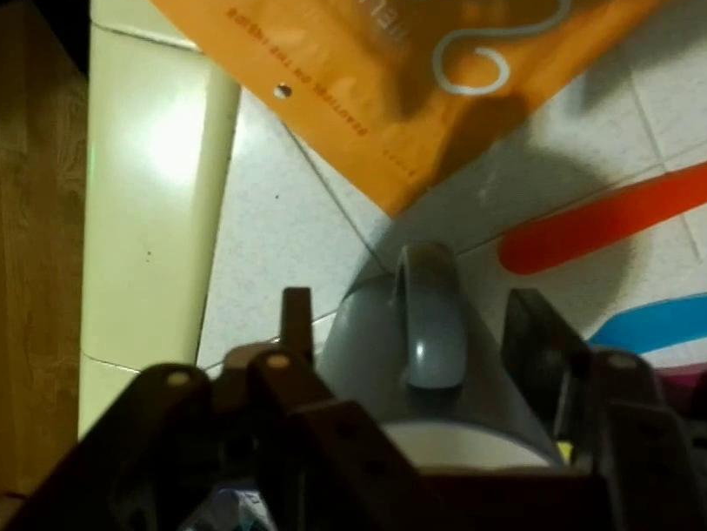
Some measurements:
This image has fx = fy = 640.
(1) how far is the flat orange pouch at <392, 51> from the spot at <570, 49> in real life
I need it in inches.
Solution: 2.2 inches
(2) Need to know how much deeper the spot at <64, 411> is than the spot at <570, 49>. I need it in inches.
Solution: 56.3 inches
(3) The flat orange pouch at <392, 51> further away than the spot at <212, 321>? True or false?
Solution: false
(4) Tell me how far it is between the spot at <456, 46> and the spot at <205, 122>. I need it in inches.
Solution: 3.6 inches
